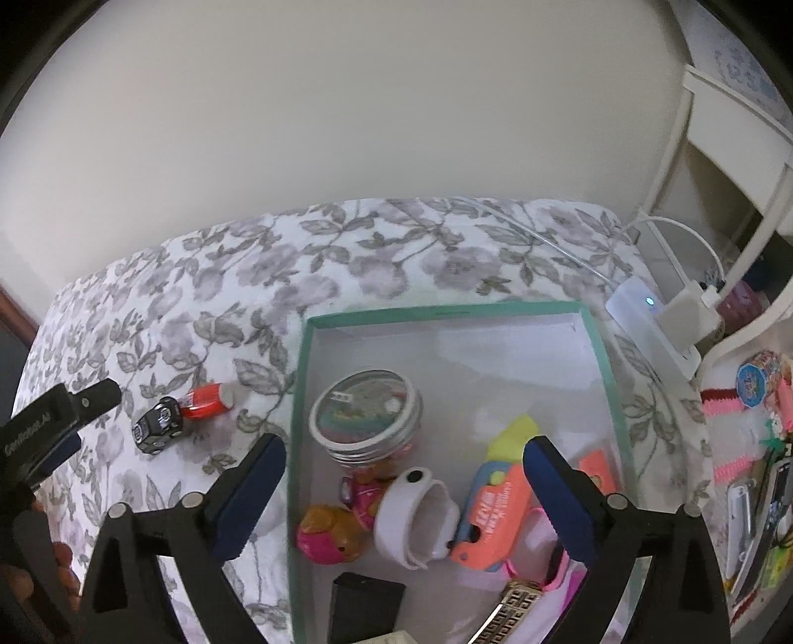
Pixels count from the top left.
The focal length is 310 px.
Input: Looking from the camera, where would a wedge on the white charger block located at 634,307 stop it from drifting sideways into the metal-lidded jar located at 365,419, left or right?
Output: left
Input: Would turning the camera right reduce the error in centring the white charger block located at 634,307?
Output: yes
